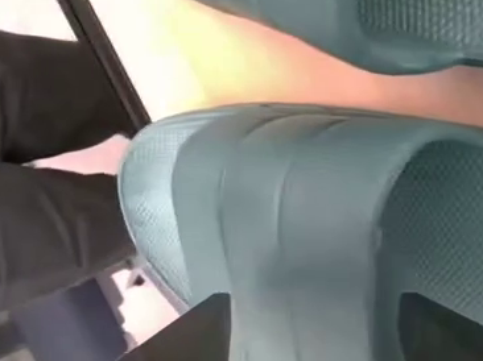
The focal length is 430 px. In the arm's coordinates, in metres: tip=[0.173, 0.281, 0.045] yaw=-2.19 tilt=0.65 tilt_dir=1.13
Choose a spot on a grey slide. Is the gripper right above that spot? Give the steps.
Grey slide: at (314, 210)
Where the gripper would land: (319, 304)
Error right in the image ~ -0.005 m
Error up in the image ~ 0.024 m
Image right, in the arm's axes = (cos(yaw), sin(yaw)) = (cos(-2.19), sin(-2.19)) = (-0.580, -0.814)
Image up, in the arm's axes = (-sin(yaw), cos(yaw)) = (0.814, -0.580)
Move = error right * image right + error up * image up = -0.005 * (-0.580, -0.814) + 0.024 * (0.814, -0.580) = (0.022, -0.010) m
Target = tip + move = (0.173, 0.281) + (0.022, -0.010) = (0.195, 0.271) m
Distance to move = sqrt(0.022**2 + (-0.010)**2) = 0.024 m
Lined up (within 0.02 m)? 0.024 >= 0.02, so no
